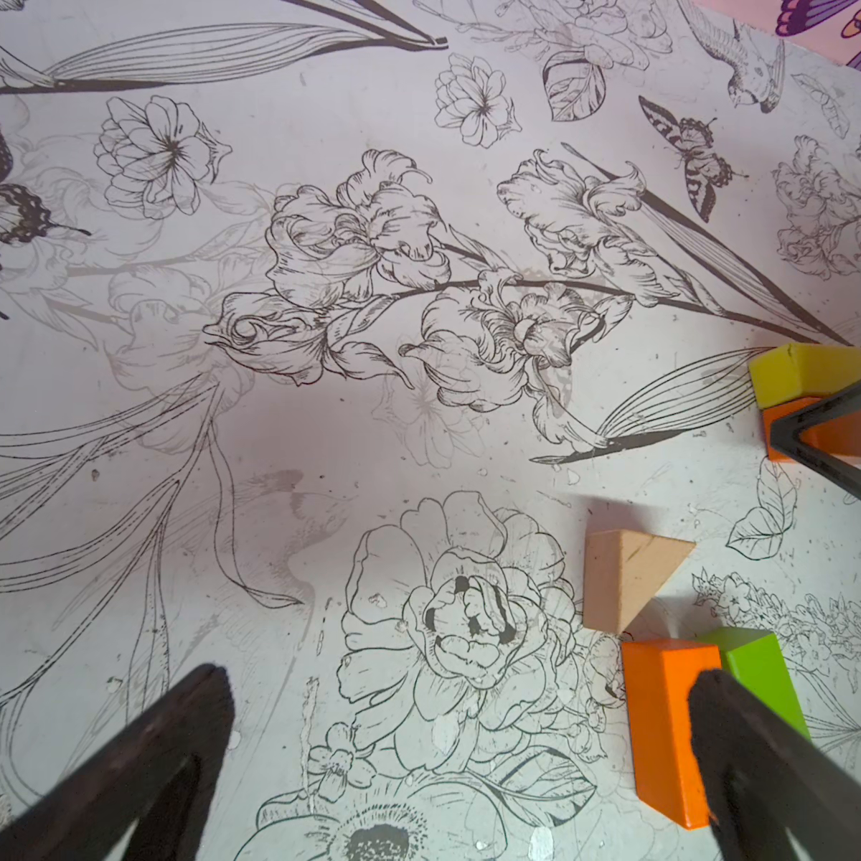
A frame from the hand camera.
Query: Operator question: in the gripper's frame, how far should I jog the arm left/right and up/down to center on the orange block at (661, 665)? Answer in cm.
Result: 8.2 to the right, 8.7 down
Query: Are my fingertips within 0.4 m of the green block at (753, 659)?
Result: yes
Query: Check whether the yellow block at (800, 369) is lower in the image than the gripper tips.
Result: no
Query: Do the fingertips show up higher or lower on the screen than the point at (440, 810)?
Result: higher
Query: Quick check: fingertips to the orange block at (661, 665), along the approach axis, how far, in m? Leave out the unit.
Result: 0.074
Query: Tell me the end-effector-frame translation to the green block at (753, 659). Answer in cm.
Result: 12.6 to the right, 9.4 down, 8.2 forward
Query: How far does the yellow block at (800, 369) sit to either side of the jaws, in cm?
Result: 18.8 to the right
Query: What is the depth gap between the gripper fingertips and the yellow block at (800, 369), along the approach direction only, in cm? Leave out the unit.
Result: 19.2
